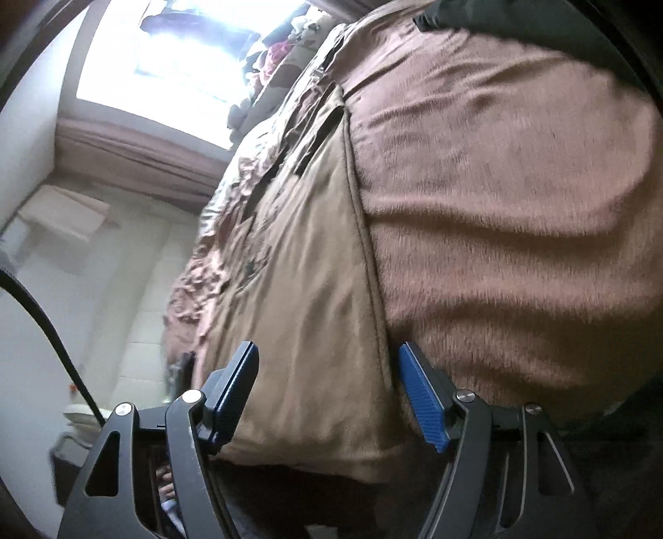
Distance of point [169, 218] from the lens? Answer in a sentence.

Seen from the camera, point [169, 218] lies at a depth of 1770 mm.

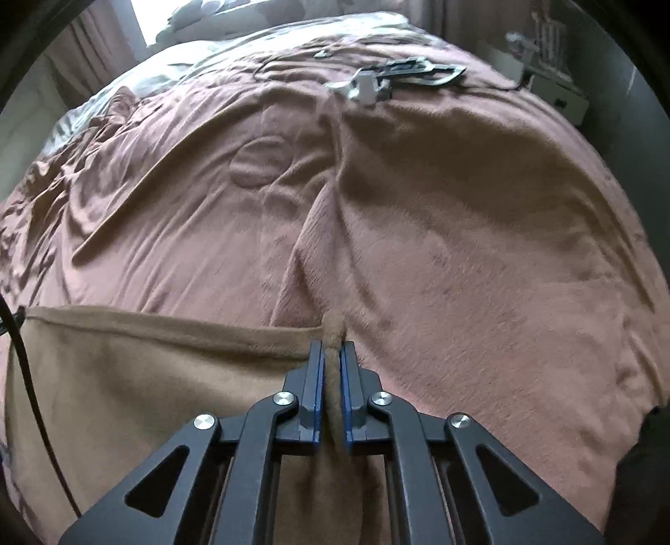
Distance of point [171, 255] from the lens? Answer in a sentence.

Seen from the camera, point [171, 255] lies at a depth of 165 mm.

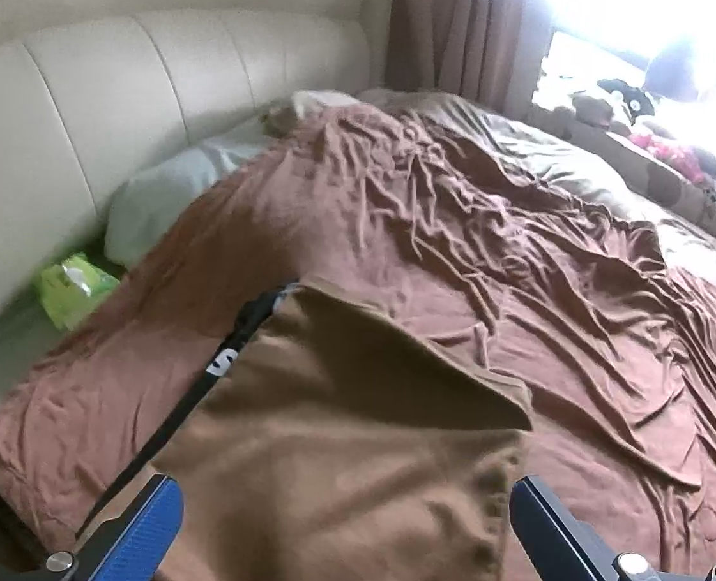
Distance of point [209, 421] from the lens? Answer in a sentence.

Seen from the camera, point [209, 421] lies at a depth of 260 mm.

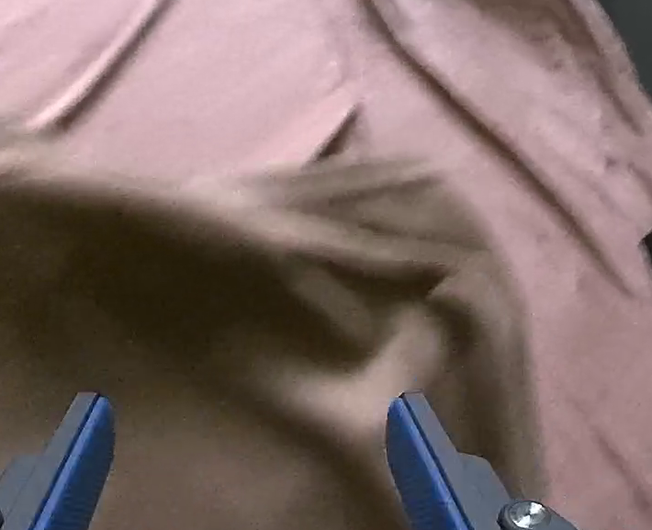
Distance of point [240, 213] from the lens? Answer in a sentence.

Seen from the camera, point [240, 213] lies at a depth of 171 mm.

